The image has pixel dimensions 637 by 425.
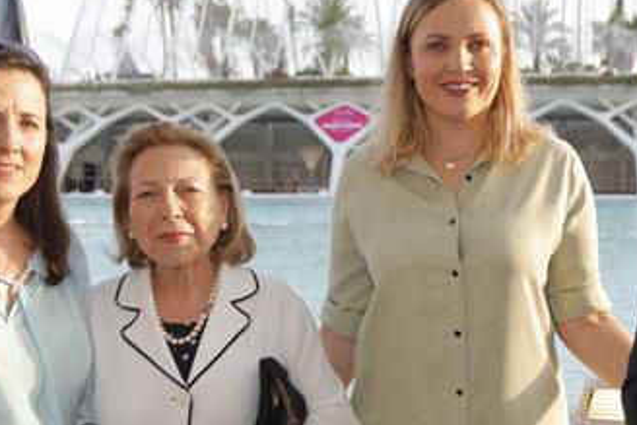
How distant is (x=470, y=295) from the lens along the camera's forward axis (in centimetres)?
211

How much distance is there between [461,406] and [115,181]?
0.84m

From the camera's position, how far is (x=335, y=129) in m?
40.7

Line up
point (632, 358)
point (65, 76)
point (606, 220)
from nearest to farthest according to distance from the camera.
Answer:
point (632, 358) → point (606, 220) → point (65, 76)

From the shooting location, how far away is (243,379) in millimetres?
1990

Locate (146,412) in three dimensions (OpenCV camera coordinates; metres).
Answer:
(-0.32, 0.38, 1.97)

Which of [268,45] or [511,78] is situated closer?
[511,78]

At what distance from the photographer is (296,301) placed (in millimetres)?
2091

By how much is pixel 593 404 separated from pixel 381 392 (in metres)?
3.83

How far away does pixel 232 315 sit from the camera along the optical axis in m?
2.04

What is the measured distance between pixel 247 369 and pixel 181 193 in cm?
36

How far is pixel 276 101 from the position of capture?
133 ft

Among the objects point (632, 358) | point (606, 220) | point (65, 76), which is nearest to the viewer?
point (632, 358)

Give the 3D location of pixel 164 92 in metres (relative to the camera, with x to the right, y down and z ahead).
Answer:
(-5.99, -4.66, 42.02)

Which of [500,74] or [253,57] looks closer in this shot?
[500,74]

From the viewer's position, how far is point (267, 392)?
6.51 feet

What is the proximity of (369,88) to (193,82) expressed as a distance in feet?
23.6

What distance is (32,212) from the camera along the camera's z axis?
80.2 inches

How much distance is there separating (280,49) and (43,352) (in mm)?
59430

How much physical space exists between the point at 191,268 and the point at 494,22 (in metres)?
0.79

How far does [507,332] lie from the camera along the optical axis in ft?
6.89

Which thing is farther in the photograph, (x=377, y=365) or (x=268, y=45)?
(x=268, y=45)

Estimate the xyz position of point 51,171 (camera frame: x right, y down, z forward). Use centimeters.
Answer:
(-51, -7, 206)
